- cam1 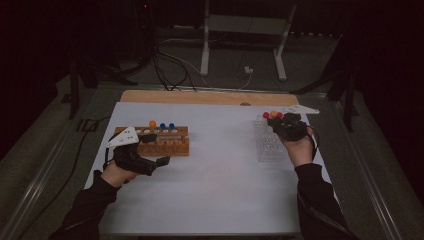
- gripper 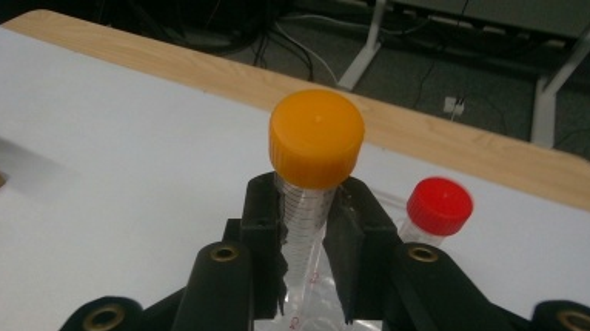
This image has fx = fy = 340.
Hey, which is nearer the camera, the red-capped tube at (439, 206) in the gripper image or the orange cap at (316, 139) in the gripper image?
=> orange cap
